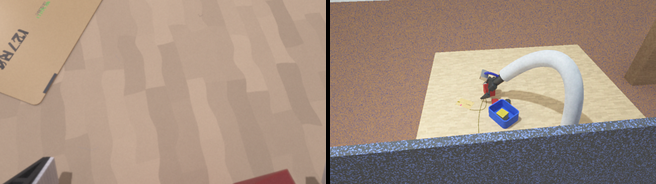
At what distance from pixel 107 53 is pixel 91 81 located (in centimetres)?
1.8

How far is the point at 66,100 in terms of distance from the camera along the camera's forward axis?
134mm

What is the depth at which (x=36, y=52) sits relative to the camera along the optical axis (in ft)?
0.468

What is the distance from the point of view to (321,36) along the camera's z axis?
15.3cm

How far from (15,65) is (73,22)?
0.037m

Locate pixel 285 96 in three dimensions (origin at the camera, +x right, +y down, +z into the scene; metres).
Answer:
(0.063, 0.002, 0.139)

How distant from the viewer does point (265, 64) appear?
14.5 centimetres

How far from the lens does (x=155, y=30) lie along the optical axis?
0.496ft

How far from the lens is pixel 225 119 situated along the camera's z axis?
0.133 m

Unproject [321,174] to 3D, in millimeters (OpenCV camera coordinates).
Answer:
(73, 38, 124)

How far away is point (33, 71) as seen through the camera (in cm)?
13.9

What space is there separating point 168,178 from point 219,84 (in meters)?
0.053

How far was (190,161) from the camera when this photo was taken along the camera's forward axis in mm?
125

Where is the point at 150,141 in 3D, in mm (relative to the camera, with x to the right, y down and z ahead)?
(-6, 23, 128)

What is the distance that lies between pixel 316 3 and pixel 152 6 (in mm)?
100

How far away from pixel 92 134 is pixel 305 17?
0.136m

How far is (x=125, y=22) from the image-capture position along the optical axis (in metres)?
0.153
